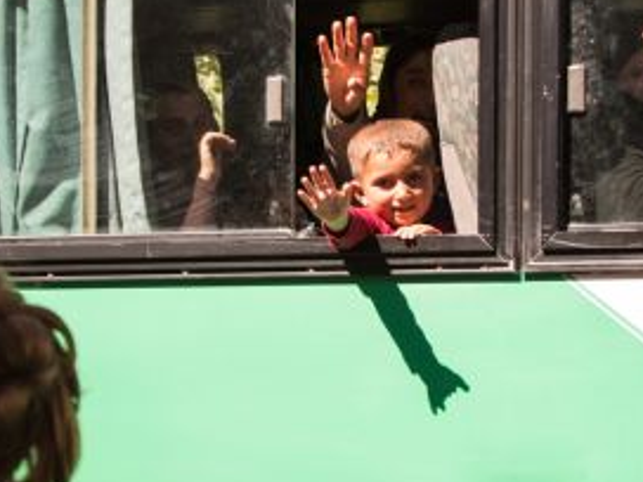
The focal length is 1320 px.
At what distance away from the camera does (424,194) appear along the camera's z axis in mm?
2929

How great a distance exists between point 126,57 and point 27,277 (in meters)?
0.52

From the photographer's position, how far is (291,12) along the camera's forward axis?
2.74m

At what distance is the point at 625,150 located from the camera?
2.60 metres

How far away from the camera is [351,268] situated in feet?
8.67

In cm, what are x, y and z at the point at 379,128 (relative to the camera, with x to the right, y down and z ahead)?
(13, -25, 295)

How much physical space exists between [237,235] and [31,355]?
61.3 inches

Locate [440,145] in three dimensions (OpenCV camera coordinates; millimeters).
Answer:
(268, -215, 2968)

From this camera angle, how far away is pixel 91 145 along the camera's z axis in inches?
114

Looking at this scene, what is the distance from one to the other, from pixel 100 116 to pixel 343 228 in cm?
65

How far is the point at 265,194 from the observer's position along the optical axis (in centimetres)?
276

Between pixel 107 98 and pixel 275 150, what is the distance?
0.42m

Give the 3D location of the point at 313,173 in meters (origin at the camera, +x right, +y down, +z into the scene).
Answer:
(-0.02, -0.13, 2.63)

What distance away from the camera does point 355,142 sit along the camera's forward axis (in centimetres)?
296

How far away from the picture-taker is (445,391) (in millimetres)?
2578

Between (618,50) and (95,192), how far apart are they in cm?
114

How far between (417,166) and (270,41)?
0.43 m

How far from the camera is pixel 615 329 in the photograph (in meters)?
2.51
